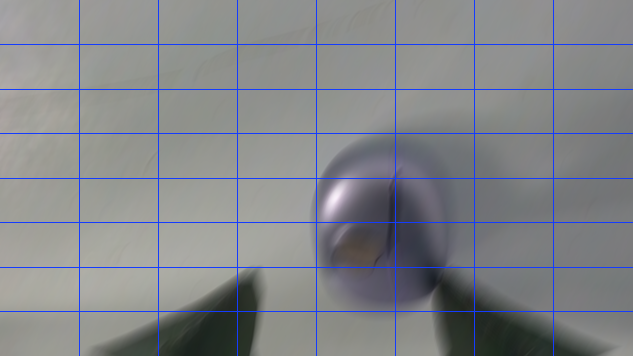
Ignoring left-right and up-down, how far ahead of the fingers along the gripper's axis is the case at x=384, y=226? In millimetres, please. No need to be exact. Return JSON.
{"value_mm": 6}

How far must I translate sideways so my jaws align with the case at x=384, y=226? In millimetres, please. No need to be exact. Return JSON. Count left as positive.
{"left_mm": -12}

